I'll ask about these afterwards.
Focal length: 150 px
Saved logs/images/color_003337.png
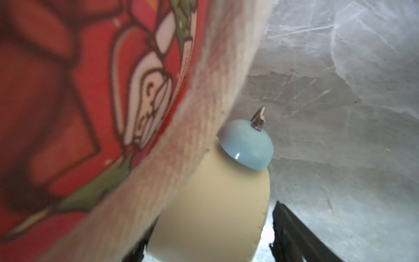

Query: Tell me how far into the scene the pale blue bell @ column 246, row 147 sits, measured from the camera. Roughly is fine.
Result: Roughly 8 cm.
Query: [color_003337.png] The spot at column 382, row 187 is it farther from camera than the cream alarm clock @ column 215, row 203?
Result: yes
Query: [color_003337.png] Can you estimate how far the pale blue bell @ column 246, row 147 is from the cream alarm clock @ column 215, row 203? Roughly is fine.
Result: 3 cm or so.
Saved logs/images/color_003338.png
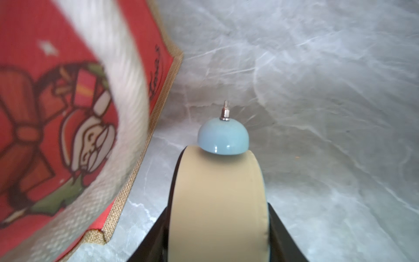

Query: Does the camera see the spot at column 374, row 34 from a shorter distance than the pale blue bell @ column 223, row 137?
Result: no
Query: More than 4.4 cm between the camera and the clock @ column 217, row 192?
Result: yes
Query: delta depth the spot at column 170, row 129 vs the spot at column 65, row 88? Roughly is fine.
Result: About 13 cm further away.
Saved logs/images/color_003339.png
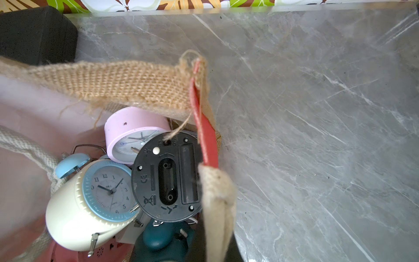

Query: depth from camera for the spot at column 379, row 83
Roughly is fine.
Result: I'd estimate 30 cm.
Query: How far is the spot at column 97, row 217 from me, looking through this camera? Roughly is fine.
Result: Close to 14 cm.
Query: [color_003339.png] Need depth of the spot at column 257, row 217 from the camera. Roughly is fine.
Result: 27 cm.
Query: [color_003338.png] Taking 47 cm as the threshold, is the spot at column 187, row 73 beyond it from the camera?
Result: no
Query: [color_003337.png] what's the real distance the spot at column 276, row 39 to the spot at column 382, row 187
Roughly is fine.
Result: 16 cm
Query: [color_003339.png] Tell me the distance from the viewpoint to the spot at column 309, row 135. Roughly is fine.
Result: I'd say 29 cm.
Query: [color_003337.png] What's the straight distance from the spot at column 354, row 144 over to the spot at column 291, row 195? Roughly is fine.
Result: Around 7 cm, point to point.
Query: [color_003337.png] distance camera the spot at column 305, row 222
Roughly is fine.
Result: I'd say 14 cm.
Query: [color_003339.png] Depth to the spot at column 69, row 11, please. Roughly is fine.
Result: 42 cm from the camera.
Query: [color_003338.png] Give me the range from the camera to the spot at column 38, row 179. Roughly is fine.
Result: Depth: 7 cm.
